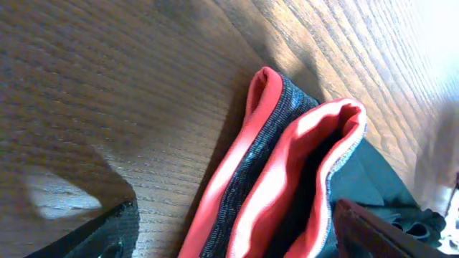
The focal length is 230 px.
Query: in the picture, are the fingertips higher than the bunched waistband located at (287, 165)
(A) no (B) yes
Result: (A) no
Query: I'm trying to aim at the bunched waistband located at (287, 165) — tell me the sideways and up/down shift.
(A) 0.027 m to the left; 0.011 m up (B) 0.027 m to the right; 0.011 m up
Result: (B) 0.027 m to the right; 0.011 m up
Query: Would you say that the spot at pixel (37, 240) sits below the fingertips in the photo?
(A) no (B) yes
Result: (B) yes
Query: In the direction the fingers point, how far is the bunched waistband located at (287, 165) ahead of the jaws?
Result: 0.018 m
